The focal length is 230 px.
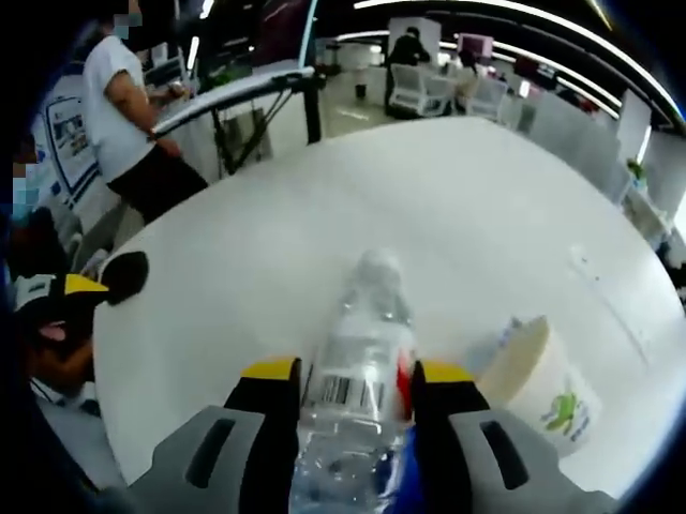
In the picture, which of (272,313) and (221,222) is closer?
(272,313)

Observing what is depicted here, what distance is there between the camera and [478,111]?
1788 mm

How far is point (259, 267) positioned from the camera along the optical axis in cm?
19.9

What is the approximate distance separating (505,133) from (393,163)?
0.556 meters

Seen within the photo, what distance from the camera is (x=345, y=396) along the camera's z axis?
7.8cm

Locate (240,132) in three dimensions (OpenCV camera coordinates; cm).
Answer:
(-98.4, -112.7, 157.8)

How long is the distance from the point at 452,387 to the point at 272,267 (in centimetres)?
17.3

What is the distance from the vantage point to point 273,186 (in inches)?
11.24

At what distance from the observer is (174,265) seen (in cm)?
20.1

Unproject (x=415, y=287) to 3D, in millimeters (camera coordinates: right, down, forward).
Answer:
(52, 22, 183)

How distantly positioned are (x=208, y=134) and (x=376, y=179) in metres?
1.404

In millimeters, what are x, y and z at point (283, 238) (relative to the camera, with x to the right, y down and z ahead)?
(-70, -23, 222)

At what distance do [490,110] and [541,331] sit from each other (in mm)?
2787

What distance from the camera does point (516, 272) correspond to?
0.189 m

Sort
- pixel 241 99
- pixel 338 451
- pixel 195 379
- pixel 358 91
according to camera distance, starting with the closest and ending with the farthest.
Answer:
pixel 338 451
pixel 195 379
pixel 241 99
pixel 358 91

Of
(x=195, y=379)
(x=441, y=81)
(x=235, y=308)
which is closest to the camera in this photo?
(x=195, y=379)

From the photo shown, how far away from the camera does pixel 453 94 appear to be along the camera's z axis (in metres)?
1.710

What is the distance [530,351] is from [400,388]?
0.245ft

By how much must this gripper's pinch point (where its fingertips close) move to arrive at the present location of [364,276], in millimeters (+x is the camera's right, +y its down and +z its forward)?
(-4, -46, 3)

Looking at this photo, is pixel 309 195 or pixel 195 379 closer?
pixel 195 379

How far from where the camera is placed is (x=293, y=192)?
27.4cm

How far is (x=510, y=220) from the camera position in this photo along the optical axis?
0.791 ft

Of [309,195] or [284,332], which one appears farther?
[309,195]

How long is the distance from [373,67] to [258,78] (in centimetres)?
402.8

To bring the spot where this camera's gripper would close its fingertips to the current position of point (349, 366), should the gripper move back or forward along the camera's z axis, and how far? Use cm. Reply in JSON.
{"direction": "back", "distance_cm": 4.2}

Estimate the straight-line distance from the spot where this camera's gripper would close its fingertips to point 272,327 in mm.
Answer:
80

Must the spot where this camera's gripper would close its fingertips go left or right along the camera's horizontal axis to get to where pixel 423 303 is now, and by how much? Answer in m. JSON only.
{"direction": "right", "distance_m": 0.045}
